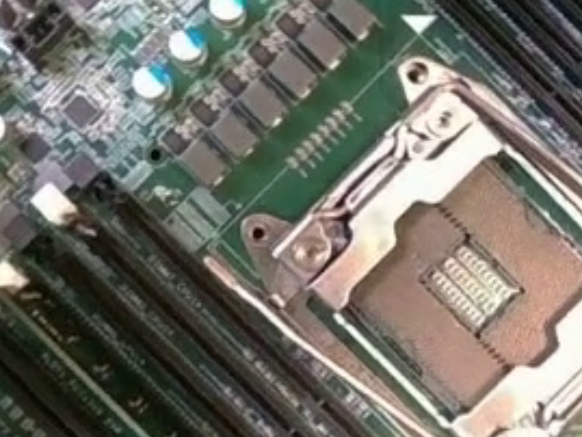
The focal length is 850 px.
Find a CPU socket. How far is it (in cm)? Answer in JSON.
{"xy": [477, 277], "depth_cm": 21.3}
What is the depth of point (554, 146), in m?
0.21
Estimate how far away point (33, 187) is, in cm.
21.3
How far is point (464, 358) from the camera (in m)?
0.21
